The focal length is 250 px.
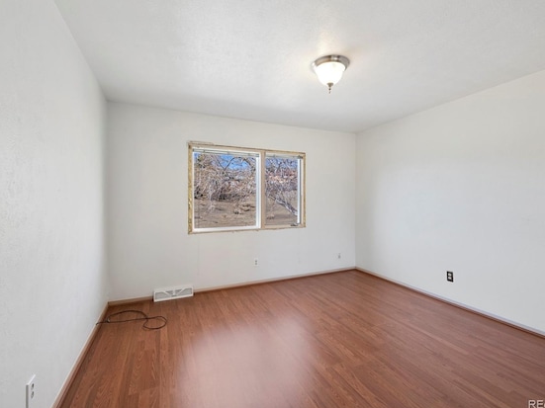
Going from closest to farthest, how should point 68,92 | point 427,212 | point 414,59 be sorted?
point 68,92, point 414,59, point 427,212

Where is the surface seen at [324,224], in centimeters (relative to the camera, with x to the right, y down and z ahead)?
(93, 36, 437)

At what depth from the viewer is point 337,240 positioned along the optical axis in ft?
14.7

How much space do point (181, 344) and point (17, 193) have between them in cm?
177

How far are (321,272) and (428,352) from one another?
2286mm

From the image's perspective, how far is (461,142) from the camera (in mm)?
2957

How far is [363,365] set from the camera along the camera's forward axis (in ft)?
6.43

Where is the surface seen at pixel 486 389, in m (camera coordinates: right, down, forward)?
(1.47, 1.28, 1.69)

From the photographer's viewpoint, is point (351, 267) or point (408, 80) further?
point (351, 267)

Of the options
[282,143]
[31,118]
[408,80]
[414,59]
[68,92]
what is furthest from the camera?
[282,143]

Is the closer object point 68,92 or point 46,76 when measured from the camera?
point 46,76

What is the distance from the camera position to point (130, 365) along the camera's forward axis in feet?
6.55

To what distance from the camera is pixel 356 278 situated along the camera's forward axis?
4165mm

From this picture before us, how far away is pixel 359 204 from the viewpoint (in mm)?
4541

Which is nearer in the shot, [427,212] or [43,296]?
[43,296]

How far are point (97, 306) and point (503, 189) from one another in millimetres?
4386

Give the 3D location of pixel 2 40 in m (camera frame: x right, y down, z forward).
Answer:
(-1.12, -0.68, 1.05)

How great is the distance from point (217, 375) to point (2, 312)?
4.49 ft

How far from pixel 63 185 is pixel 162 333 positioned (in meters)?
1.63

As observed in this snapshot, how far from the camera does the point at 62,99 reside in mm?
1673

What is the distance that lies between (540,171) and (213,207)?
3.69 metres

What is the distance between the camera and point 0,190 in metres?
1.04

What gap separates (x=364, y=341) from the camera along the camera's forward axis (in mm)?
2297
